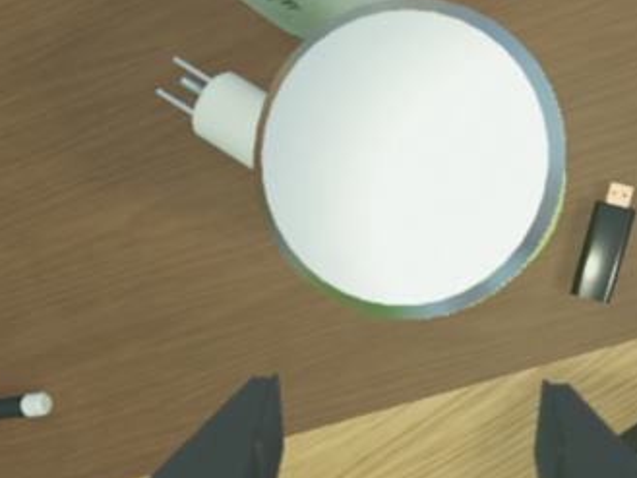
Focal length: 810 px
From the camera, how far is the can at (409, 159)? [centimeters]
18 centimeters

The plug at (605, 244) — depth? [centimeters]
27 centimeters

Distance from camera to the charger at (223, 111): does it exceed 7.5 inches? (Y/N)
Y

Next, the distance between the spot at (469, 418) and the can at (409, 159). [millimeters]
140 millimeters

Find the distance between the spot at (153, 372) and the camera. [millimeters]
327 millimeters

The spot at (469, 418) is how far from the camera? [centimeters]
29 centimeters

